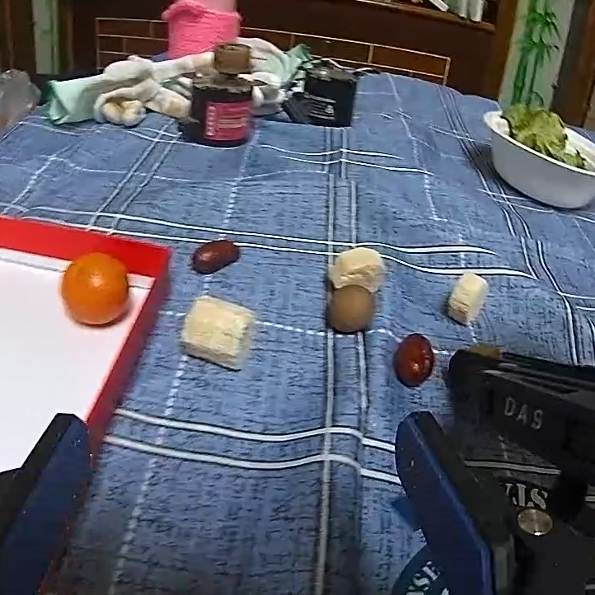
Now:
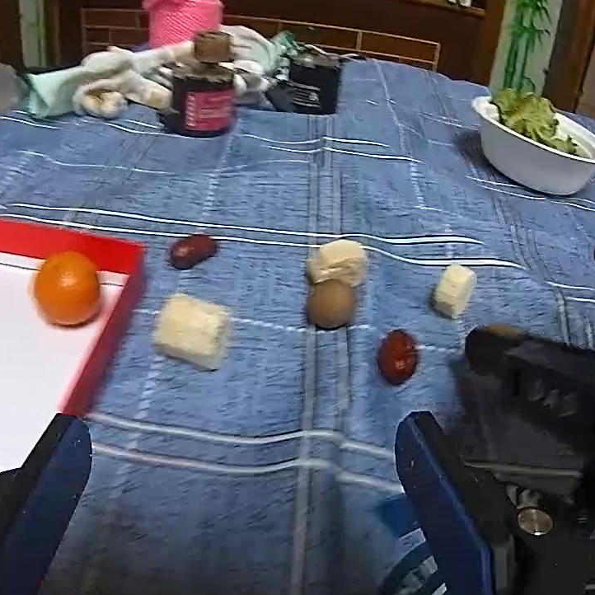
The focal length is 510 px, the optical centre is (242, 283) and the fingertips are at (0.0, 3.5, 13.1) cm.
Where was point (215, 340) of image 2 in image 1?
[240, 341]
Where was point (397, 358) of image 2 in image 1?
[414, 360]
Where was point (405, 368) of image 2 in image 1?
[421, 371]
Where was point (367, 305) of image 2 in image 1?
[385, 310]
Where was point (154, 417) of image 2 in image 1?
[180, 414]
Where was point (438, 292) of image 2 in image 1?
[452, 300]
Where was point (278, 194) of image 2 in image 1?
[297, 203]
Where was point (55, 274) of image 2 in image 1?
[82, 274]
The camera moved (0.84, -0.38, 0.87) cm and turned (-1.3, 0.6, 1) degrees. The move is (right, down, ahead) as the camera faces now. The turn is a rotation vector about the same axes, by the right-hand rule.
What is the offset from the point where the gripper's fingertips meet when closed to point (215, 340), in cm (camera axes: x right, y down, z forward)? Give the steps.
In image 1: (240, 341)
Lens distortion: small
With the camera's turn undone = (240, 341) rotated by (1.3, -0.6, -1) degrees = (236, 329)
Shift in x = 236 - 215 = 21 px
Pixels from centre = 236 - 242 = -6 px
Depth = (focal length * move right - pixels from centre * move ahead) / shift = (510 * 0.84 - (-6) * 0.87) / 21 = (428.4 - (-5.22)) / 21 = 433.62 / 21 = 20.6 cm
Right of the camera = (x - centre x) * depth / focal length = (215 - 242) * 20.6 / 510 = -1.1 cm
Down from the camera = (y - centre y) * depth / focal length = (340 - 283) * 20.6 / 510 = 2.3 cm
Offset = (right, down, depth) - fingertips = (-1.1, 2.3, 20.6) - (0.0, 3.5, 13.1) = (-1.1, -1.2, 7.5) cm
If I closed now, would that point be between the fingertips? no
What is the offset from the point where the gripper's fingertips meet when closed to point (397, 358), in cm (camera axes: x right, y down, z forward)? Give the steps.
In image 1: (414, 360)
Lens distortion: too large to triangulate
Depth ~ 22.1 cm
Right of the camera ~ 7.0 cm
Down from the camera ~ 3.4 cm
Offset = (right, down, depth) - fingertips = (7.0, 3.4, 22.1) - (0.0, 3.5, 13.1) = (7.0, -0.1, 9.0) cm
If I closed now, would that point be between the fingertips? no
